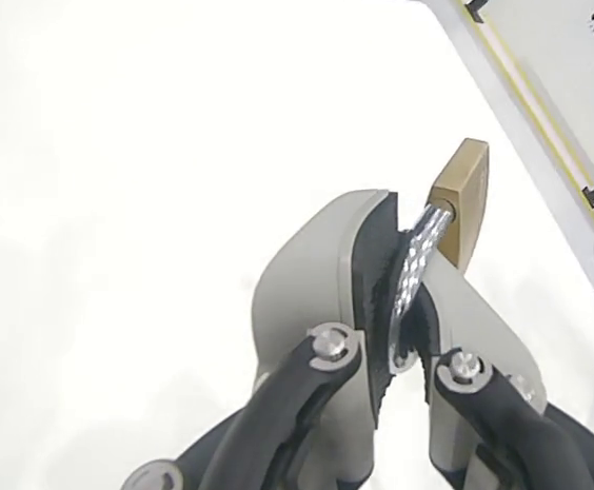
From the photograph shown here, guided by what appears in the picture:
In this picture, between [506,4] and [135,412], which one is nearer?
[135,412]

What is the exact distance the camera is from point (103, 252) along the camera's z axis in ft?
0.97

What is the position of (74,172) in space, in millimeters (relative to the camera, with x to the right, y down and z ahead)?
(-121, -40, 305)

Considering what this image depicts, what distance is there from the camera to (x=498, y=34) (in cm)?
296.5

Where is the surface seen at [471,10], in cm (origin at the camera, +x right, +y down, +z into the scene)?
(107.3, -148.5, 299.0)

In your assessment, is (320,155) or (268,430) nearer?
(268,430)

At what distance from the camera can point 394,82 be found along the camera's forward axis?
0.57 meters

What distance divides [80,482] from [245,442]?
20.1cm

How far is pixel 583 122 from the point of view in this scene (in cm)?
280.7

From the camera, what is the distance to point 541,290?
1.970ft

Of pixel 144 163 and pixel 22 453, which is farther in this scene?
pixel 144 163

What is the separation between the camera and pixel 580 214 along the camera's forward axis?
2780 millimetres

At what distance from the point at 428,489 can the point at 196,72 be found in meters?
0.35

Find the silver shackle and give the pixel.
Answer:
(422,241)

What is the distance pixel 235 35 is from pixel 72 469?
336 millimetres

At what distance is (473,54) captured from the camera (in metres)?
2.72

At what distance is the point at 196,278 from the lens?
322 millimetres

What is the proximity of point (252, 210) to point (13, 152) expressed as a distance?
0.14 metres
